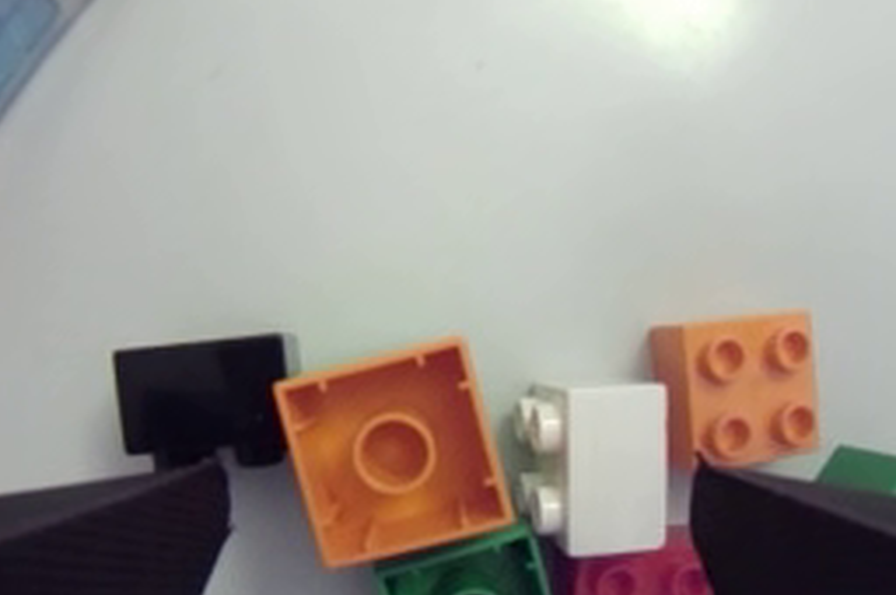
> Give the depth of the orange square brick @ column 400, row 477 relative to the camera.
a) 21.4 cm
b) 12.5 cm
b
> How far should the jaws open to grab the orange square brick @ column 400, row 477?
a) 4.7 cm
b) 3.1 cm
b
